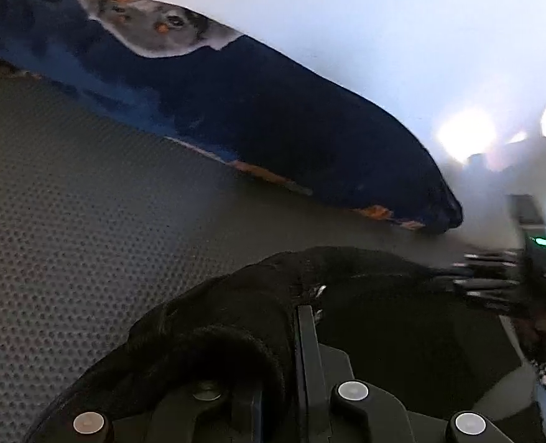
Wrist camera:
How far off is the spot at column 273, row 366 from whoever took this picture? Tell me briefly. The range from the camera to the spot at column 273, row 366 is 3.5 in.
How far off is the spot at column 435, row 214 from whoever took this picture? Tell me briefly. The range from the camera to the spot at column 435, row 214 is 22.4 in.
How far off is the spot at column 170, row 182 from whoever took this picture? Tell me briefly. The range from the camera to the spot at column 170, row 182 is 12.4 in.
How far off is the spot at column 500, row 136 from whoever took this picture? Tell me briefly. The range from the camera to the spot at column 500, row 136 is 21.3 in.
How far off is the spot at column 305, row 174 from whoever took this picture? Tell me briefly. The range from the camera to the spot at column 305, row 174 is 16.0 in.
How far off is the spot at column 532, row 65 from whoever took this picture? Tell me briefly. The range from the camera to the spot at column 532, row 65 is 16.8 in.
